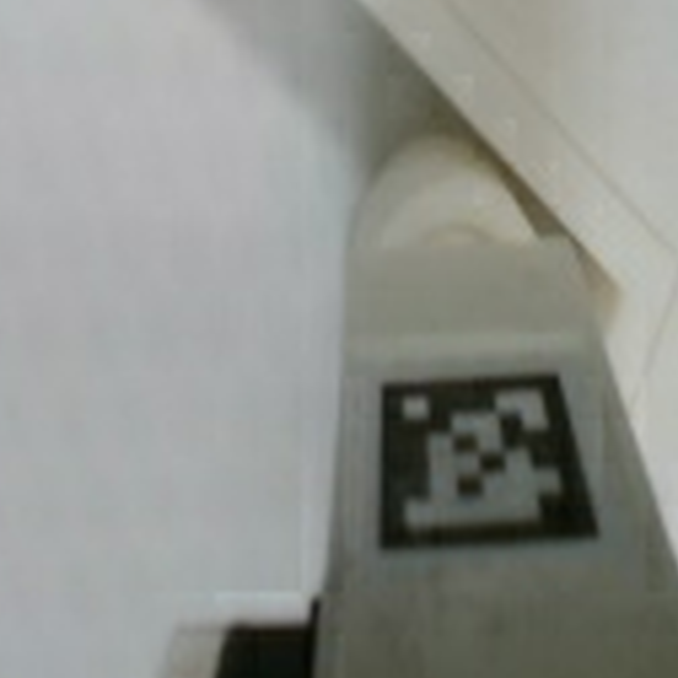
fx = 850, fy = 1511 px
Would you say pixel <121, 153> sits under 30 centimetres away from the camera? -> Yes
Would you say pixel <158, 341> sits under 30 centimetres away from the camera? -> Yes
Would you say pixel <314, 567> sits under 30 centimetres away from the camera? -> Yes
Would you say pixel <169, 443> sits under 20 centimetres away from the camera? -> Yes
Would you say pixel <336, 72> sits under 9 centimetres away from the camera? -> No
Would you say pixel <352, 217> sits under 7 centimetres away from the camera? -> No
